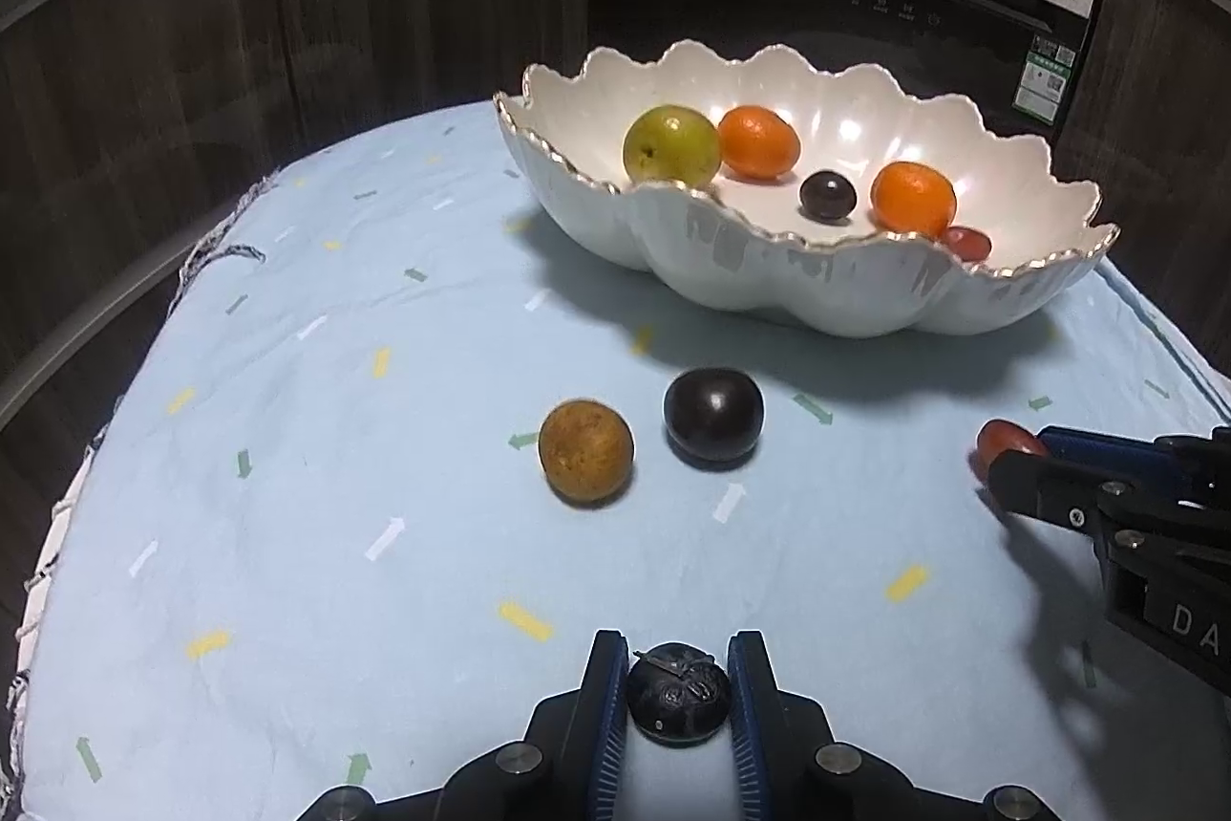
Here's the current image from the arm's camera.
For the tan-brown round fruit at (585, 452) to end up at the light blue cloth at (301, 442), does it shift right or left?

left

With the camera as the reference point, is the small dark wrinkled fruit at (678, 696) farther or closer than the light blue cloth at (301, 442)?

closer

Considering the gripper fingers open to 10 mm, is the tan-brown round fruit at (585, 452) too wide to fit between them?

yes

